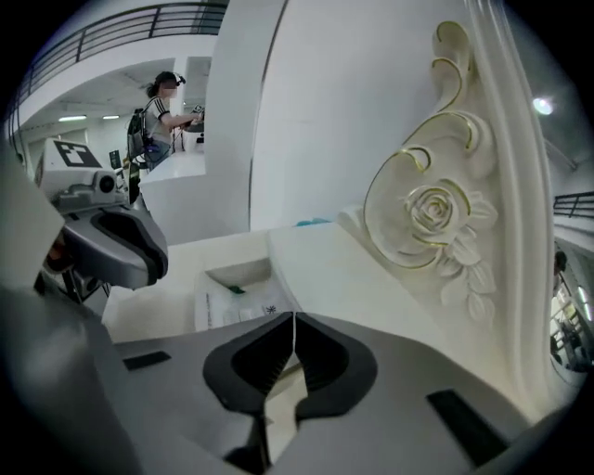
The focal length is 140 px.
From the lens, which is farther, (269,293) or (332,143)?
(332,143)

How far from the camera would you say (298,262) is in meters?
0.151

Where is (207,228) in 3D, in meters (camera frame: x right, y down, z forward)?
(-0.565, -0.080, 0.799)

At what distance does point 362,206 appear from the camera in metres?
0.199

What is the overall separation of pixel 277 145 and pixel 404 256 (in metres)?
0.495

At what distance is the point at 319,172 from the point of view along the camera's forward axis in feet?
0.961

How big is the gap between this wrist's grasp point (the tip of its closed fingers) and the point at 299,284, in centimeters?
2.7

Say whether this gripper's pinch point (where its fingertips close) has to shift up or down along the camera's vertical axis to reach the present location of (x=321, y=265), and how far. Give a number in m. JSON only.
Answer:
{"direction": "up", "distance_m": 0.025}

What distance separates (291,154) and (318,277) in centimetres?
37.6

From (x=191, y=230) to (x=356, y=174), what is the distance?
0.925 m

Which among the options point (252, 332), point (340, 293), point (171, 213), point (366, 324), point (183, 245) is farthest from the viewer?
point (171, 213)

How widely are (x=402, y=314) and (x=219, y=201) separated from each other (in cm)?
89.2

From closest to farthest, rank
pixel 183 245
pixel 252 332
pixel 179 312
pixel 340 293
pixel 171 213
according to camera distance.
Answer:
pixel 252 332
pixel 340 293
pixel 179 312
pixel 183 245
pixel 171 213

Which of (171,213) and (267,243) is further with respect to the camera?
(171,213)

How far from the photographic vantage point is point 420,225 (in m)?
0.110

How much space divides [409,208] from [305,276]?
12.9 centimetres

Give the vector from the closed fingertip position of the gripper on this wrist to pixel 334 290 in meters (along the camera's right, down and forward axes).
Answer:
(0.044, -0.004, 0.025)

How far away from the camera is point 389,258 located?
15.8 centimetres

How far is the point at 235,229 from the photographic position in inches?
35.74

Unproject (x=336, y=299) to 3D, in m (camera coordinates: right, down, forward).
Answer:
(0.037, 0.055, 0.125)

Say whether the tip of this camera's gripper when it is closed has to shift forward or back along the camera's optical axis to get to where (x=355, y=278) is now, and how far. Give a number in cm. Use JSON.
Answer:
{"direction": "forward", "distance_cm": 4.4}

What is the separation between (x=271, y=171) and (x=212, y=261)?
418mm

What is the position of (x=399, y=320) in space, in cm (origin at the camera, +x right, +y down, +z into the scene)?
(10.8, 8.3, 11.6)

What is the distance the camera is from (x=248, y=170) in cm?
70.7

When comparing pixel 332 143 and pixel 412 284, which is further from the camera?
pixel 332 143

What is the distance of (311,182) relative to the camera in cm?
32.4

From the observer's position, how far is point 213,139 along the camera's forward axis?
0.524 m
